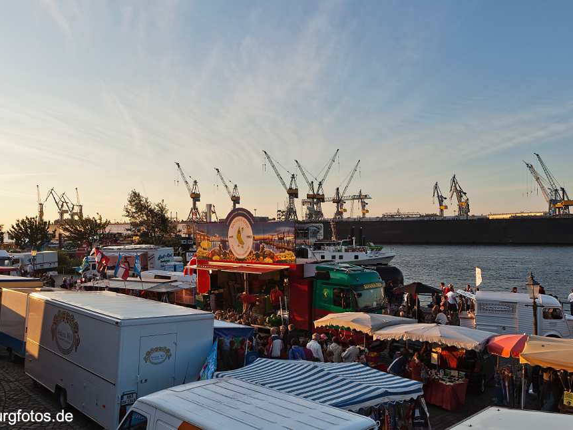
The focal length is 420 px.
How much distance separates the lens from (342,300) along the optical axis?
16.4 meters

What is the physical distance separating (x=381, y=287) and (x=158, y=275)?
13.8 meters

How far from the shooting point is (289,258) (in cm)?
1813

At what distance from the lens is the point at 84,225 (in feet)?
208

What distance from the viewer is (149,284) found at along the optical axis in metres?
21.4

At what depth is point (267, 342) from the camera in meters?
12.8

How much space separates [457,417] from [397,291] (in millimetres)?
14191

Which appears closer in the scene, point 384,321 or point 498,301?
point 384,321

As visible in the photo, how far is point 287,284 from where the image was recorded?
18724 mm

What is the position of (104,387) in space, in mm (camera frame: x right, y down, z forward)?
(-3614, 3425, 8225)

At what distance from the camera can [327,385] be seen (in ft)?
23.0

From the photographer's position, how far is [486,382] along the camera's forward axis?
12.3m

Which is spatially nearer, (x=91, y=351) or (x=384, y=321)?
(x=91, y=351)

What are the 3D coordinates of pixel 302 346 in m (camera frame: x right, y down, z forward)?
(0.46, 3.81, 12.16)

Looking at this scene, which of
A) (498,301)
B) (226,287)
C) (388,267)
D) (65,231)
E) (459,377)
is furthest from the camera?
(65,231)

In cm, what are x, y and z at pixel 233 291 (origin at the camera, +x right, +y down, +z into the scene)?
(-264, 386, 2098)

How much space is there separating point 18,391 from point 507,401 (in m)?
12.8

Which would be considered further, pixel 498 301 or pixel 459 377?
pixel 498 301

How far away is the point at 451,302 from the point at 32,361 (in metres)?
17.6

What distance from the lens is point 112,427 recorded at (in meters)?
7.87

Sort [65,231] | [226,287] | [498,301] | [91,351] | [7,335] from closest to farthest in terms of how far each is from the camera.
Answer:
[91,351]
[7,335]
[498,301]
[226,287]
[65,231]

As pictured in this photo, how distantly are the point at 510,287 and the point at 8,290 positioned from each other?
48.8m

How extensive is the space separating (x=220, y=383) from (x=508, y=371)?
314 inches
